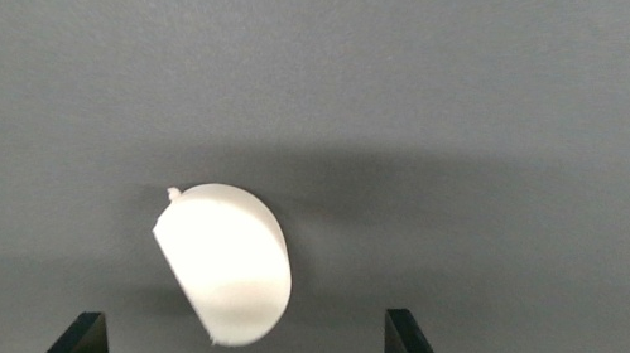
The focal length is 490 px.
**Grasp planning: width of the bun near (x=230, y=262) (millimeters)? Write numbers in words.**
forty-six millimetres

**what depth is the bun near (x=230, y=262) at
Give it in millimeters. Write numbers in words.**
one hundred ninety-two millimetres

**how long the bun near (x=230, y=262) in real life
Give it in millimeters. Write numbers in words.**
sixty-seven millimetres

